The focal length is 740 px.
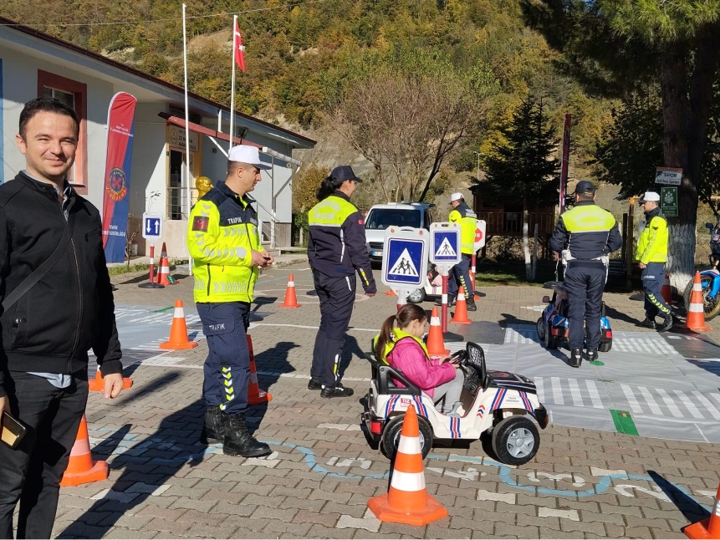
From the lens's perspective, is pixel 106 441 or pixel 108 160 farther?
pixel 108 160

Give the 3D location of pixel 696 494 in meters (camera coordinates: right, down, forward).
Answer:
(2.17, 1.45, 4.75)

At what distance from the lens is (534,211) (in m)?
26.2

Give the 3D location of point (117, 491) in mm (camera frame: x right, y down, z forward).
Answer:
(-1509, 1376, 4609)

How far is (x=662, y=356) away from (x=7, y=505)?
846 centimetres

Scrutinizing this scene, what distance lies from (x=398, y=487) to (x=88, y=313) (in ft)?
6.92

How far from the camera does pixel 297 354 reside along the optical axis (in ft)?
30.6

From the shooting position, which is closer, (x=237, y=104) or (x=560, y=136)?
(x=560, y=136)

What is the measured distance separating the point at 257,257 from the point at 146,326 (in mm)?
6443

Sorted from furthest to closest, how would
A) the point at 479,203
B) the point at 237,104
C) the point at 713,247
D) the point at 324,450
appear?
the point at 237,104, the point at 479,203, the point at 713,247, the point at 324,450

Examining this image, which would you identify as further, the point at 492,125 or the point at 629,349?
the point at 492,125

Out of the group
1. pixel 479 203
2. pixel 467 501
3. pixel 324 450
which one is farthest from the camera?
pixel 479 203

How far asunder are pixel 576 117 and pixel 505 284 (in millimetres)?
34620

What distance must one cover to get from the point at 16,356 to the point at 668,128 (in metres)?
14.8

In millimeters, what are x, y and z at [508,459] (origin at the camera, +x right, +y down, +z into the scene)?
(1055, 1342, 5237)

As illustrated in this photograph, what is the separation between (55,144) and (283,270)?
64.6 feet

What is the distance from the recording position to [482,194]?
90.0ft

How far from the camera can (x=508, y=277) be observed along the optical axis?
20.9 meters

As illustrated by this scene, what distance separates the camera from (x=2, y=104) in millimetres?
16901

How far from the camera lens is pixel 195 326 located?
1115cm

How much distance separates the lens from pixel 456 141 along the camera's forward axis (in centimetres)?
3317

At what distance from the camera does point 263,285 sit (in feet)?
58.9

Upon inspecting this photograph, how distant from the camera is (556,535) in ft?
13.4
